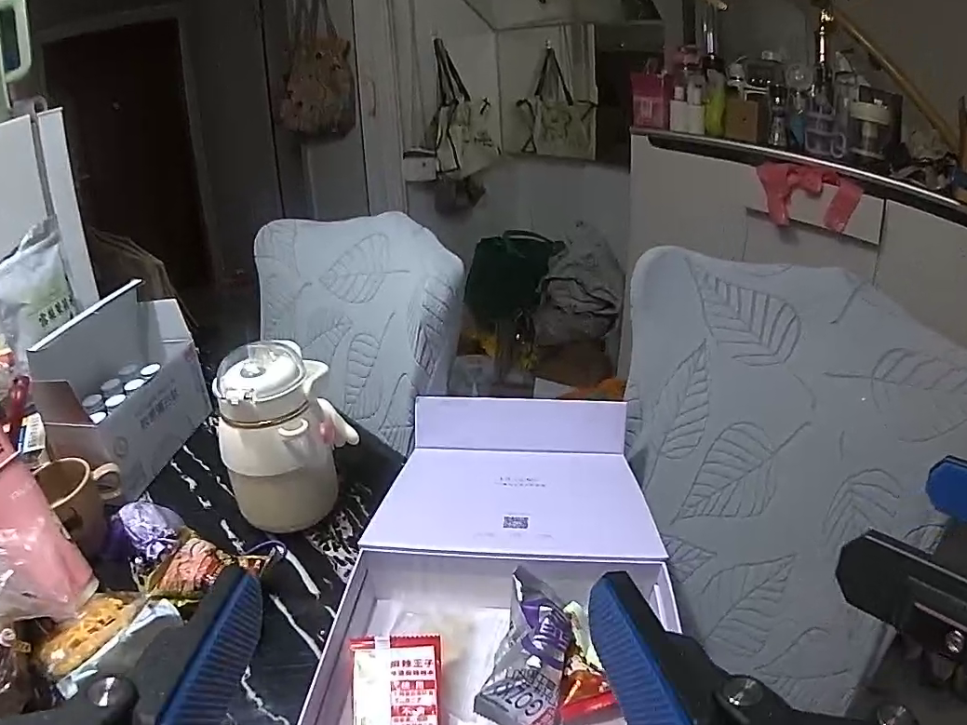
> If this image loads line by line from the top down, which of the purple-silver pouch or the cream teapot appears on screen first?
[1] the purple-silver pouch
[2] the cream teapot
[2] the cream teapot
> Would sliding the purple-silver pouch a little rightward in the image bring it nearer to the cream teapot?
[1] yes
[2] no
[2] no
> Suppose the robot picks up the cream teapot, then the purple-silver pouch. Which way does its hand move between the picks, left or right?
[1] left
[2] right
[2] right
